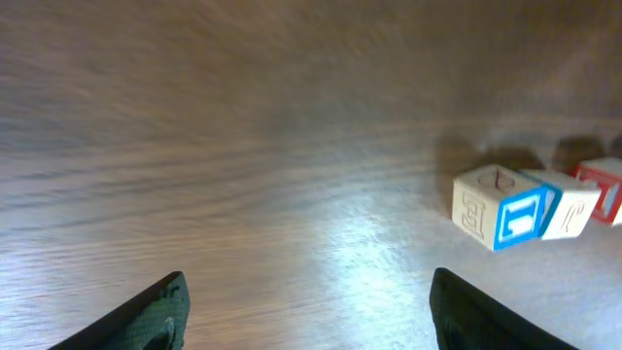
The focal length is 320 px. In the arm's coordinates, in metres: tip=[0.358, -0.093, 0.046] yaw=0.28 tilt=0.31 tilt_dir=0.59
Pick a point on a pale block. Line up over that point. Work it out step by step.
Pale block: pixel (498, 212)
Spot straight below the gripper: (274, 205)
Error right in the image ≈ 0.103 m
Error up in the image ≈ -0.004 m
Image right, in the arm's axes = (cos(yaw), sin(yaw)) = (cos(0.28), sin(0.28)) = (0.961, 0.276)
Image up, in the arm's axes = (-sin(yaw), cos(yaw)) = (-0.276, 0.961)
Move = error right × image right + error up × image up = 0.103 × (0.961, 0.276) + (-0.004) × (-0.276, 0.961) = (0.100, 0.025) m
Goal = tip + move = (0.358, -0.093) + (0.100, 0.025) = (0.458, -0.068) m
Distance to move = √(0.100² + 0.025²) = 0.103 m
Lined up before moving (within 0.02 m)? 0.103 ≥ 0.02, so no
